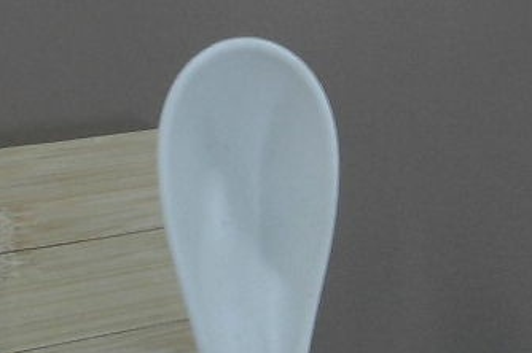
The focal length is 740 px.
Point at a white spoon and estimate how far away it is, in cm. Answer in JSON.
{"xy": [246, 120], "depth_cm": 19.0}
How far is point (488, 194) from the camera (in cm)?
29.1
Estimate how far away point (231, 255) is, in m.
0.166
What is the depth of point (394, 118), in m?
0.290
